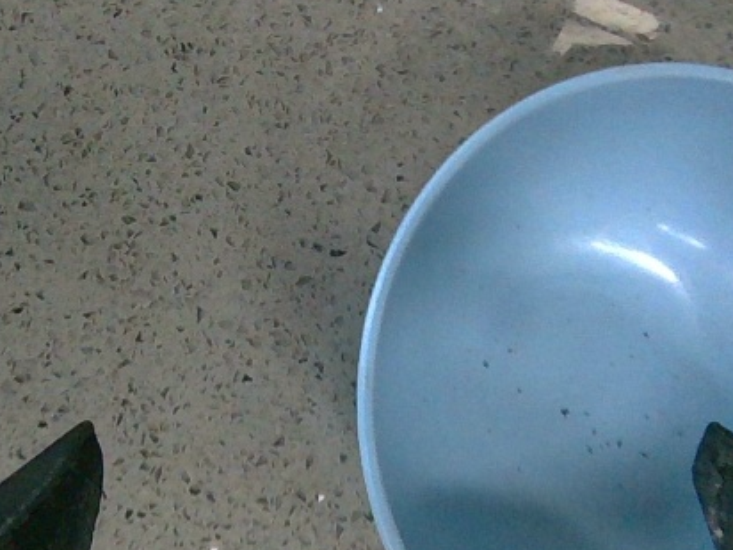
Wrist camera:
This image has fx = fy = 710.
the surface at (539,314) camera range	7 in.
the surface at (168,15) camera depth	7 in.
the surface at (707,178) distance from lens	7 in.
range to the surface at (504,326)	7 in.
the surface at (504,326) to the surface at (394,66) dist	3 in.
